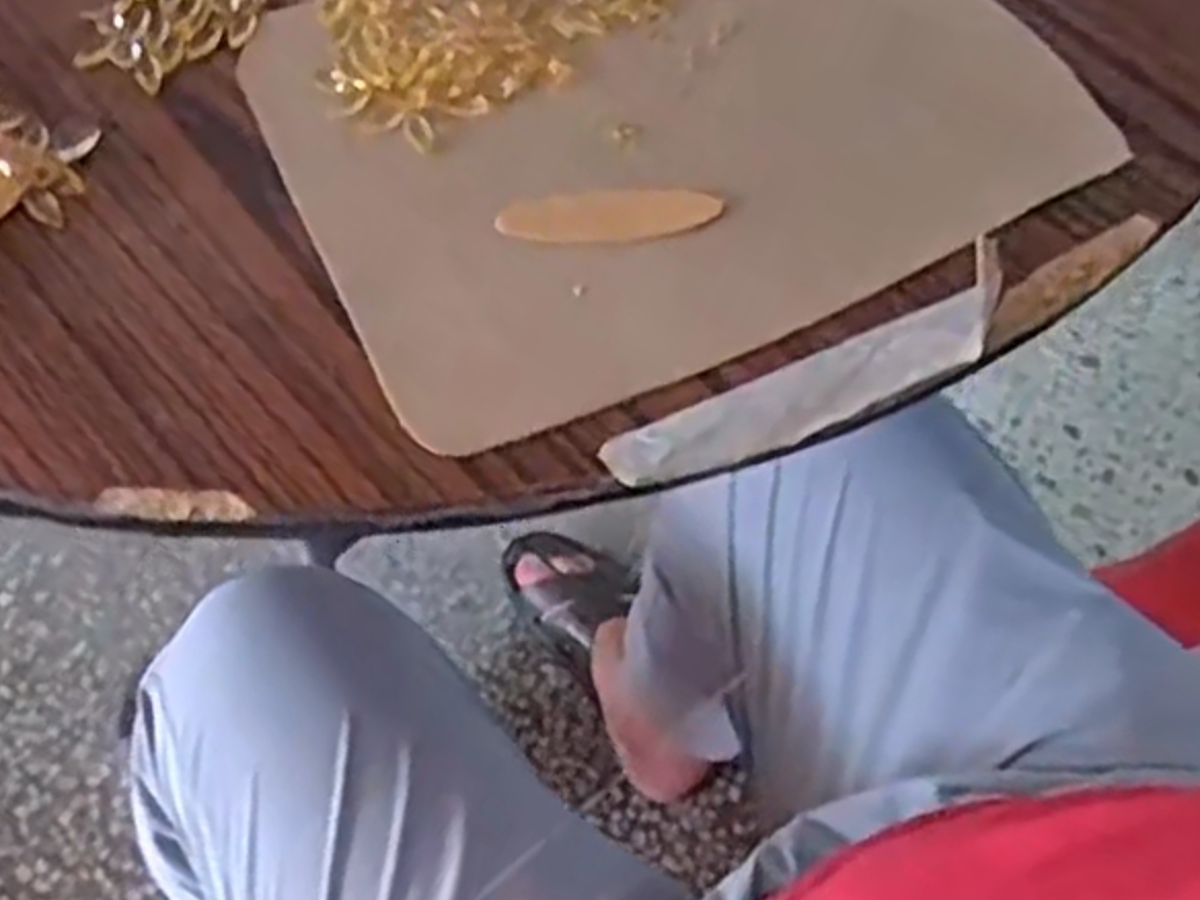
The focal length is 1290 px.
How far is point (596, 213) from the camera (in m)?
0.40
